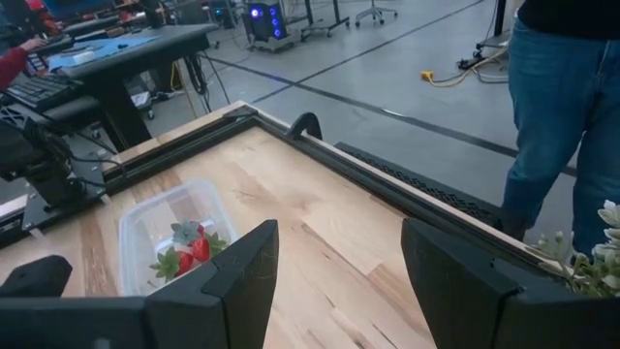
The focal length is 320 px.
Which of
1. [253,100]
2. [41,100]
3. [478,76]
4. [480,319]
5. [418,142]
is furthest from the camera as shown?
[253,100]

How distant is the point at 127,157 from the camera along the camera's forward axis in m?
0.655

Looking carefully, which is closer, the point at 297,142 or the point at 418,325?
the point at 418,325

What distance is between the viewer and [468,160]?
1.773 m

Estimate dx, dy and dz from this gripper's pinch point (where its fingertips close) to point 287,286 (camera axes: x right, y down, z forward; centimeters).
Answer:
(-3.5, 9.7, 22.1)

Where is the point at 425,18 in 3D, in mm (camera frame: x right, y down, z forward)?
(1586, -2176, 4298)

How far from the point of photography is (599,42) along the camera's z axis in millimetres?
646

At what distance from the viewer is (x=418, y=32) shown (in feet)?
12.715

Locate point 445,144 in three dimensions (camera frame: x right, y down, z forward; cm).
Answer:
(83.0, -19.6, 193.2)

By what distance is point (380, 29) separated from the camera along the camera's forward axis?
4311 millimetres

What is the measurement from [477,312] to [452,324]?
0.012 m

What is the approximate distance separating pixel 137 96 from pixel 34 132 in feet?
11.465

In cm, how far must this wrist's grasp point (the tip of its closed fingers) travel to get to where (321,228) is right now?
28.2

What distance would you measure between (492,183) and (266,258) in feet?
5.822

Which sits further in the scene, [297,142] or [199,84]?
[199,84]

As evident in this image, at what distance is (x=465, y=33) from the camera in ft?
11.570

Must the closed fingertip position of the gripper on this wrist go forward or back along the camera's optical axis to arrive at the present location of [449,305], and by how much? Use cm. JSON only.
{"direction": "back", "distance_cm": 3.3}

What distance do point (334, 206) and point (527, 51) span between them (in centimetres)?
70.3

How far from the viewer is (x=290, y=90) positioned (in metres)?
3.165

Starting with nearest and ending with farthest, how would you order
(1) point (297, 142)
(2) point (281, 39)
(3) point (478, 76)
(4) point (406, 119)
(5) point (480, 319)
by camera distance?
(5) point (480, 319)
(1) point (297, 142)
(4) point (406, 119)
(3) point (478, 76)
(2) point (281, 39)

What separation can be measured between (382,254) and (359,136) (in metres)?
1.926

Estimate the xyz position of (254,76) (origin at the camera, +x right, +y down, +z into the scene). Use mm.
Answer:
(-673, -1197, 3732)

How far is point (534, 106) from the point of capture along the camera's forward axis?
0.823 metres

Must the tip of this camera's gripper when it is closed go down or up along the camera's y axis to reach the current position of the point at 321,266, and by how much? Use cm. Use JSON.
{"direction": "down", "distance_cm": 7.9}

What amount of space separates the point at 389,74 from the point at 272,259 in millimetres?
3182

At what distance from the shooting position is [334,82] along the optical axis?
3079mm
